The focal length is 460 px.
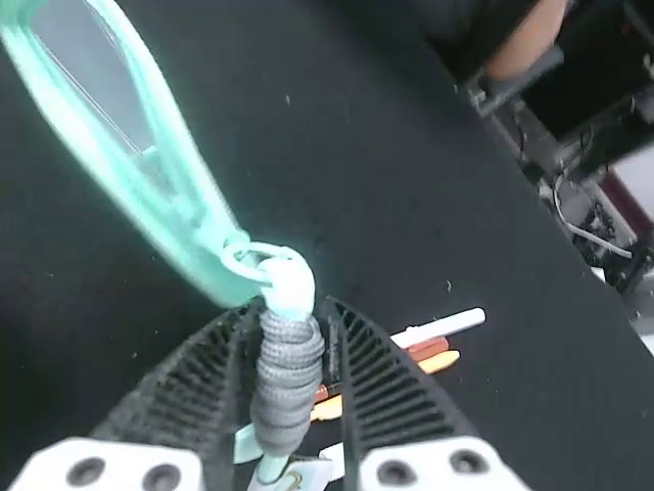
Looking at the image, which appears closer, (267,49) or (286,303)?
(286,303)

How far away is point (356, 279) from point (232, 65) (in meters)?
0.213

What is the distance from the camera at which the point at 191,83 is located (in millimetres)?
384

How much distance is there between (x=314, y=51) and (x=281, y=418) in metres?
0.390

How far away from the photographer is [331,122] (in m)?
0.422

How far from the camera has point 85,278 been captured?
12.18 inches

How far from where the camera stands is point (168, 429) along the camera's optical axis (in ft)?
0.265

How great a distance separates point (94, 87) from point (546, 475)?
1.557 feet

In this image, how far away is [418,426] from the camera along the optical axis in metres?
0.084

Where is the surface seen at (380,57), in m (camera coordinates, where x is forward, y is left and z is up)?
(0.468, -0.060, 0.181)

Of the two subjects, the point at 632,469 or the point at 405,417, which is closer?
the point at 405,417

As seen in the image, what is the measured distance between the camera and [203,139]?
0.372 m

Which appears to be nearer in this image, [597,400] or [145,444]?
[145,444]

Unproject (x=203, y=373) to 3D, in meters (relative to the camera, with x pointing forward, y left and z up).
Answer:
(0.094, 0.024, -0.027)

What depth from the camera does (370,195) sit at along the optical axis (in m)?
0.412

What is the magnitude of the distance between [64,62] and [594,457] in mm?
543

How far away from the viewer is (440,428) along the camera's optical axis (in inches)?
3.30
